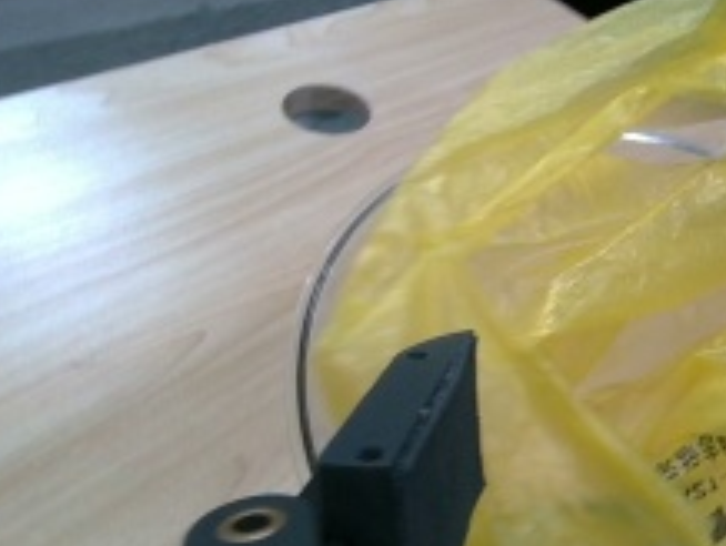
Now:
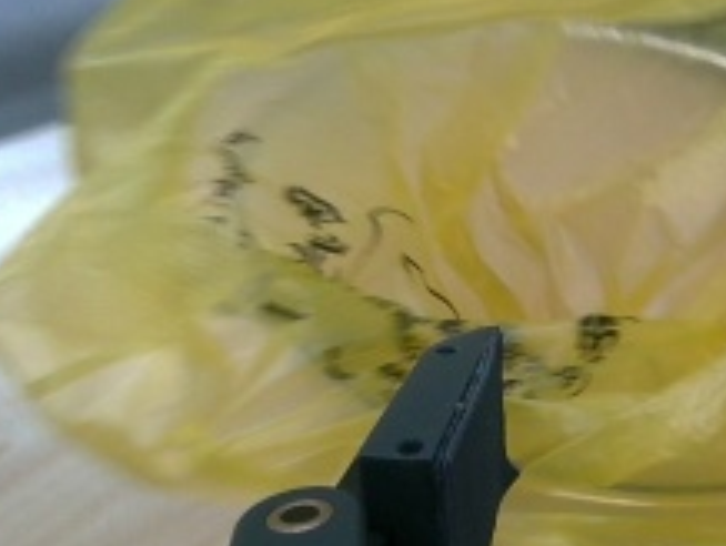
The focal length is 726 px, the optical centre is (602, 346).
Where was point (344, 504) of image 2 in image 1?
on the gripper
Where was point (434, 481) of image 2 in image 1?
on the gripper
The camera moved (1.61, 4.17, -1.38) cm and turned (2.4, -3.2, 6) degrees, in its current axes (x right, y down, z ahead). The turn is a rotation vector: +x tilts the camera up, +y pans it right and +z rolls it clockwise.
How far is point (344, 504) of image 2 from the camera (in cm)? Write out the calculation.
Match in image 1: it moves with the camera, so can't triangulate
Depth: about 6.9 cm
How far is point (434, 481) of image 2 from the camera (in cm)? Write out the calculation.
Match in image 1: it moves with the camera, so can't triangulate
Depth: about 7.2 cm
